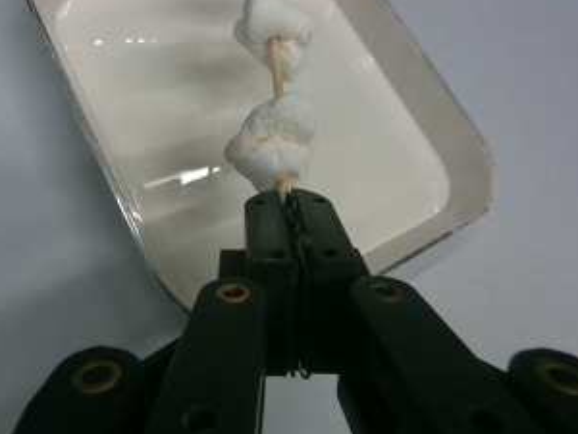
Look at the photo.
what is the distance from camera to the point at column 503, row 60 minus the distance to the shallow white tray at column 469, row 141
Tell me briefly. Depth difference is 7.4 cm.
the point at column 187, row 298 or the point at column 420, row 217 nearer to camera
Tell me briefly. The point at column 187, row 298 is nearer the lens.
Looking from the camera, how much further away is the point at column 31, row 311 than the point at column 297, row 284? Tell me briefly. I'd say 2.6 cm.
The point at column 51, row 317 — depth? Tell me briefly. Depth: 10.7 cm.
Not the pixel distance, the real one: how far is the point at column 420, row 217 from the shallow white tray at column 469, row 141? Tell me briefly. I'd say 3.9 cm.
